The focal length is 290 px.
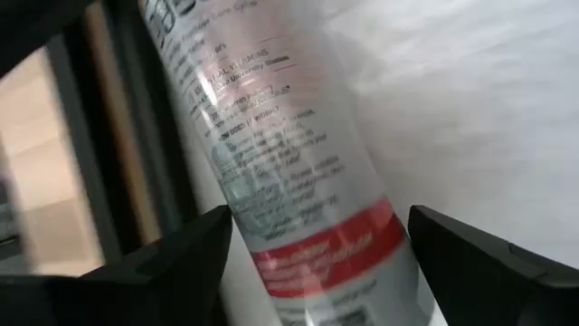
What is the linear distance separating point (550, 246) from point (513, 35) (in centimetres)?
8.2

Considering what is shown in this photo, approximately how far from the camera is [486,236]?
0.08 m

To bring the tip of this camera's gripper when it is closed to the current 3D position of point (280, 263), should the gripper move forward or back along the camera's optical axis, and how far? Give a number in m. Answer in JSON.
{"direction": "back", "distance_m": 0.024}

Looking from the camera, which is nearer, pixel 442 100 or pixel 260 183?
pixel 260 183

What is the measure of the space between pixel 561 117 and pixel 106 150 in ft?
0.72

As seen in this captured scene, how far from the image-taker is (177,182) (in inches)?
6.60

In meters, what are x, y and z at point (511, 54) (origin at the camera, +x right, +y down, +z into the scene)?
(0.082, -0.042, 0.108)

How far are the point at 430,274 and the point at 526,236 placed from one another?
5.6 centimetres

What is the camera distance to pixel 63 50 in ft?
0.53

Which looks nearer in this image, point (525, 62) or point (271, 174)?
point (271, 174)

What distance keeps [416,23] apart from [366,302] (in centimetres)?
10.7

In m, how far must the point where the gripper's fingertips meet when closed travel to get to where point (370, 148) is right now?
0.04

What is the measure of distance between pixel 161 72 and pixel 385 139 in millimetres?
126

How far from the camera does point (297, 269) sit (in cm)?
8.3

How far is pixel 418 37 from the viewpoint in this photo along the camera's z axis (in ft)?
0.39

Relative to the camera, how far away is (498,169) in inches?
4.57

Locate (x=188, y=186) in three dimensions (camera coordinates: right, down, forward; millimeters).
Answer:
(-60, 12, 171)

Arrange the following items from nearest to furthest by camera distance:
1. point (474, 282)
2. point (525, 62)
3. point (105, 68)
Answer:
point (474, 282) → point (525, 62) → point (105, 68)

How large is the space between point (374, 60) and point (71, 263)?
24.5 centimetres

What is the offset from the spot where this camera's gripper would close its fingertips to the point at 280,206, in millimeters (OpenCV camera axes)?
(-13, -7, -27)

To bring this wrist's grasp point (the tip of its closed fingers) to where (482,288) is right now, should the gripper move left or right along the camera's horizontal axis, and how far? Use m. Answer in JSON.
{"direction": "right", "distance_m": 0.036}

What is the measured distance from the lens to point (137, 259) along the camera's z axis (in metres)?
0.07

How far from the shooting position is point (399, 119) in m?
0.13

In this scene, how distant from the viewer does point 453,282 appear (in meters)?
0.08

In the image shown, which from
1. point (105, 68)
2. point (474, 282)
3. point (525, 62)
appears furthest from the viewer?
point (105, 68)

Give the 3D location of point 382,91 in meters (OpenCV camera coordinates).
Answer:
(0.039, -0.032, 0.127)
